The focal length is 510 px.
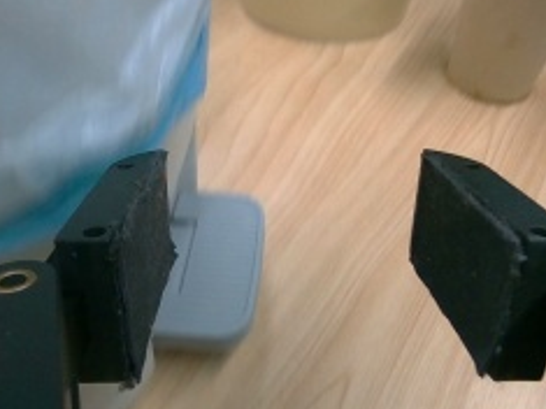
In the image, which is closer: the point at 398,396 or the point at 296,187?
the point at 398,396

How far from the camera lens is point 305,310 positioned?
0.214 meters

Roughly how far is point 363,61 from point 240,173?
0.145 meters

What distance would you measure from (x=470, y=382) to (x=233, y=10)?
0.322 m

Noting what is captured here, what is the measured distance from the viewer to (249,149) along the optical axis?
0.935 feet

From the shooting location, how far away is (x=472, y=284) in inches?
3.52

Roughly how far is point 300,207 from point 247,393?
0.099m

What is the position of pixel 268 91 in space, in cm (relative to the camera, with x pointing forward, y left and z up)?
(32.4, 0.3, 7.2)

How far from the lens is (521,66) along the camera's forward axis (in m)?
0.307

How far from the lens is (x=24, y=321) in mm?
61

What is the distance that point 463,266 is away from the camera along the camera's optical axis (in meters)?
0.092

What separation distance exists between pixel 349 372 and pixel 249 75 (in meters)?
0.212

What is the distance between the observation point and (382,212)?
256 millimetres

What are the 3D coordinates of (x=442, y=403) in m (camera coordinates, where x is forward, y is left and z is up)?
(0.190, -0.063, -0.074)

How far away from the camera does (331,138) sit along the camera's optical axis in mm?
295

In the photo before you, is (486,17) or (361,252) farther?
(486,17)

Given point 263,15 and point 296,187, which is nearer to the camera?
point 296,187

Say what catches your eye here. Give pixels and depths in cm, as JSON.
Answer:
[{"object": "bin pedal", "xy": [214, 275], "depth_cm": 18.8}]
